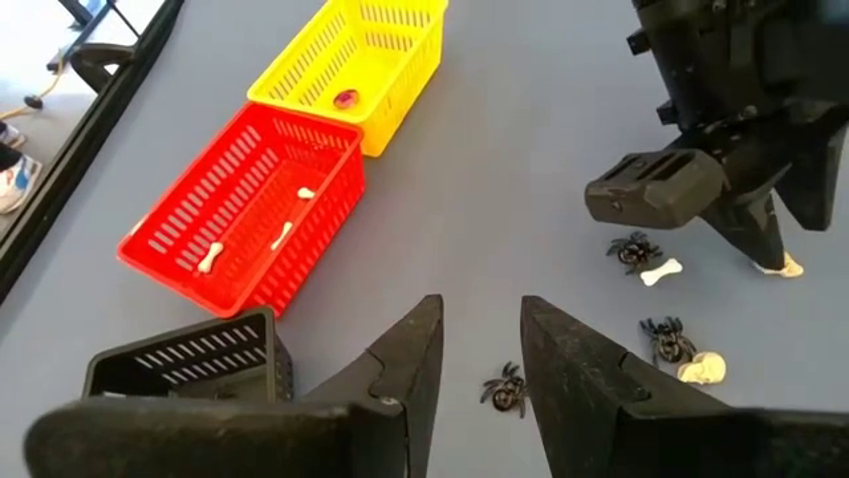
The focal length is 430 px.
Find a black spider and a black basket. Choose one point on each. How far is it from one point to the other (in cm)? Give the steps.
Black spider: at (504, 389), depth ≈ 24.8 cm
Black basket: at (186, 361), depth ≈ 26.3 cm
Gap in the image plane ≈ 19.4 cm
Depth gap = 26.3 − 24.8 = 1.5 cm
Straight-line distance = √(gap in the image plane² + depth gap²) = √(19.4² + 1.5²) = 19.5 cm
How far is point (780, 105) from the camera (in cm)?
18.8
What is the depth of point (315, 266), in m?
0.316
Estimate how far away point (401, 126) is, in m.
0.371
